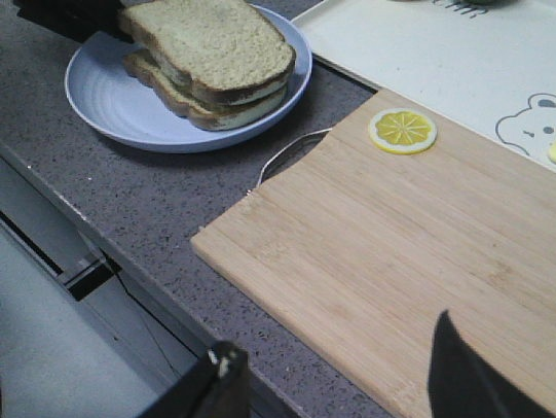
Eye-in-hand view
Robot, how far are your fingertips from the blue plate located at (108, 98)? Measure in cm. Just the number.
44.8
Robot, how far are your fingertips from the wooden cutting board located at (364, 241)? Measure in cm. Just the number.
25.3
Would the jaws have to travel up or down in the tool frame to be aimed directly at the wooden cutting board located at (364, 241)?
down
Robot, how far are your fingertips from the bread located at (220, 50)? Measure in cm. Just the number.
39.0
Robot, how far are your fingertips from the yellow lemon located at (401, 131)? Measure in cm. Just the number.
34.6
